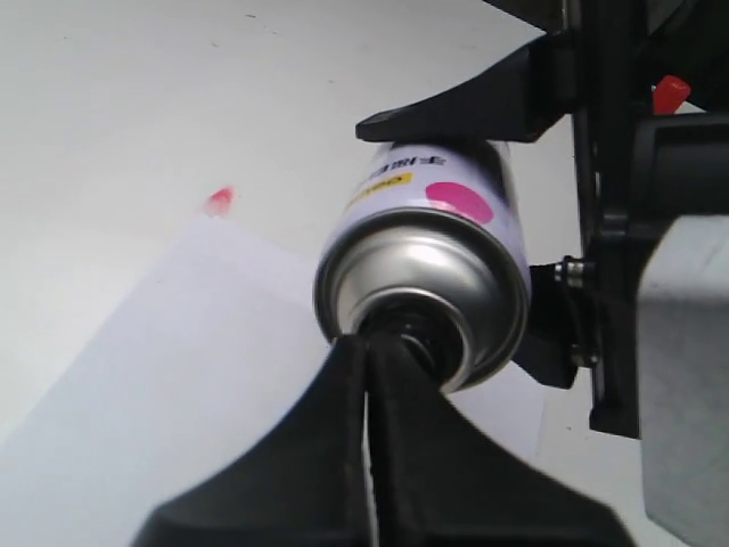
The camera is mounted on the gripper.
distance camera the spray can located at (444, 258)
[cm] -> 13.2 centimetres
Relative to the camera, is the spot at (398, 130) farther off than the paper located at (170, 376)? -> no
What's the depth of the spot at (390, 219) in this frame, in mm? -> 136 millimetres
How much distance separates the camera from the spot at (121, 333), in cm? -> 26.8 centimetres
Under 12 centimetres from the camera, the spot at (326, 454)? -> yes
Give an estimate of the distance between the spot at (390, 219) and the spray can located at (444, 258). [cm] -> 1.6 centimetres
